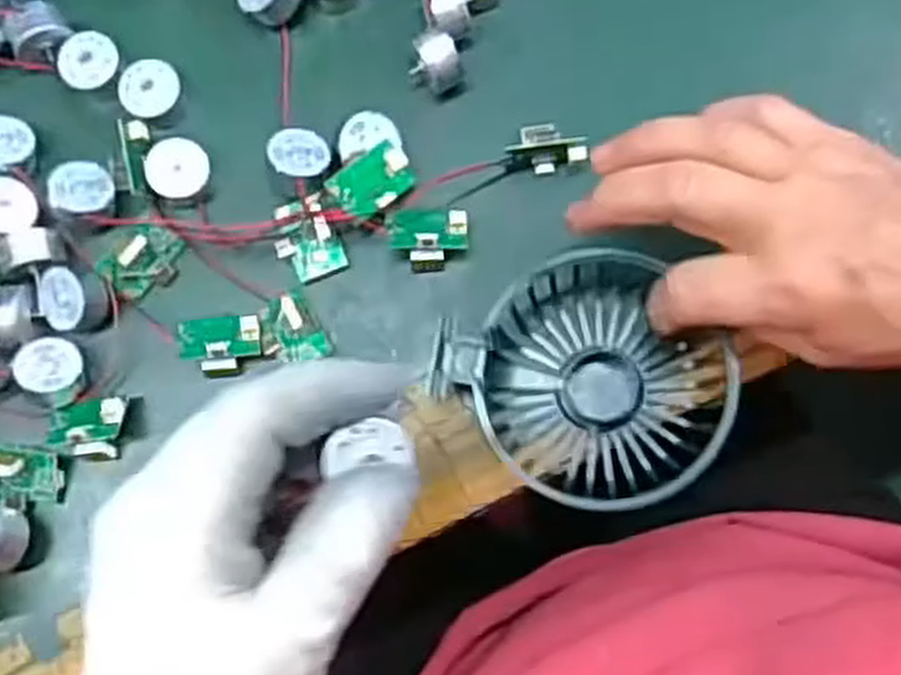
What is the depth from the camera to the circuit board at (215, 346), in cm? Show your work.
Edge pixels: (178, 346), (263, 346)
True size parallel to the image plane ≈ 3.2 cm
Size in the image = 263 - 178 = 85 px
Focal length ≈ 970 px
Depth = focal length · true size / size in the image = 970 · 3.2 / 85 = 36.5 cm
